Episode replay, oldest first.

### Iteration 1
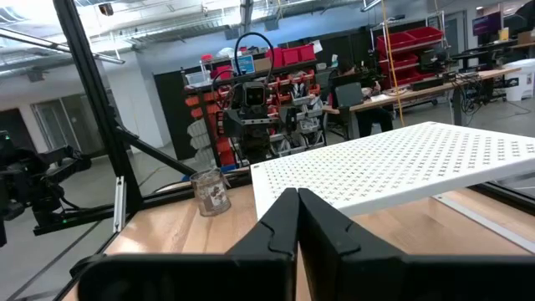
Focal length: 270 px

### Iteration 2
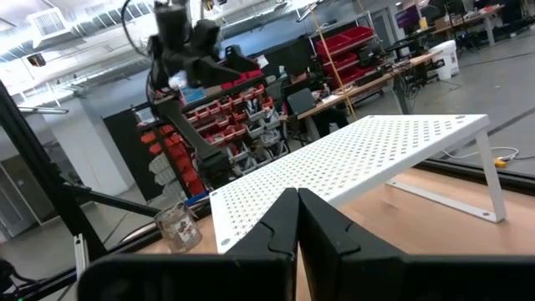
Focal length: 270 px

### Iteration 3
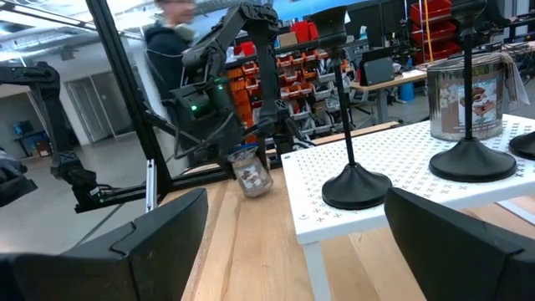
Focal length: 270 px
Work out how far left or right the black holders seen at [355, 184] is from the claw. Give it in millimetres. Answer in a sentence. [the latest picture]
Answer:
Centering the tool tip on the black holders seen at [355, 184] calls for a sideways translation of 70 mm to the right.
